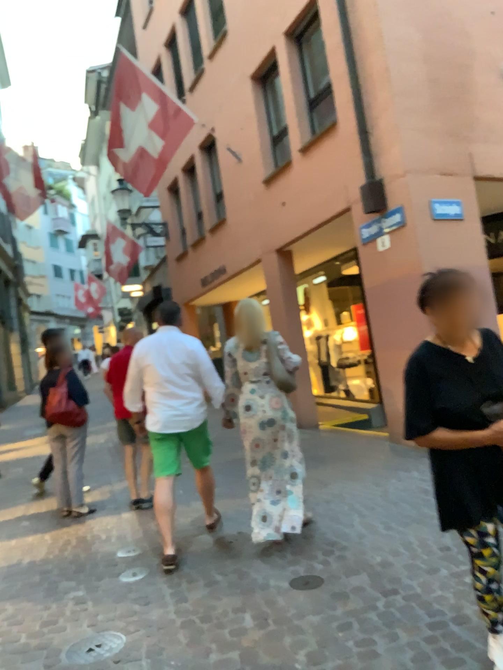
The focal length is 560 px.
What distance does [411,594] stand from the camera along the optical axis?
111 inches

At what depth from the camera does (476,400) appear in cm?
195

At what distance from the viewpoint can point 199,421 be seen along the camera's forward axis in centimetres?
393

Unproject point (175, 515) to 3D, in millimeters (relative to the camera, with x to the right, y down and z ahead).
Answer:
(-612, 1539, 4613)

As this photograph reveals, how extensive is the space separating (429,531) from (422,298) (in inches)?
86.1

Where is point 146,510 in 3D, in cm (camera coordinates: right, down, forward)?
(-91, 161, 495)

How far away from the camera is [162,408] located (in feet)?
12.9

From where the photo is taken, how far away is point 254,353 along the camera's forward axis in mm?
3945

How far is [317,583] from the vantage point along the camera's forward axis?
3096 mm

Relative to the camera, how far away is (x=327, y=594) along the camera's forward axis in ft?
9.71

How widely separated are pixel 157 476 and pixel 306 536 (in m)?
1.10

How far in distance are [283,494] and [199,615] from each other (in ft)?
3.27

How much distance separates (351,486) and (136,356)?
2.16 meters

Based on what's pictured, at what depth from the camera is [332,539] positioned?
3.70m

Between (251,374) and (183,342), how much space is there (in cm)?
53

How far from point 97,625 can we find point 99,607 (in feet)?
0.69

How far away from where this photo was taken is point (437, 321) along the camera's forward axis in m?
2.03

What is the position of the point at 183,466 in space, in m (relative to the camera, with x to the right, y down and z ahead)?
(-0.49, 1.01, 4.12)
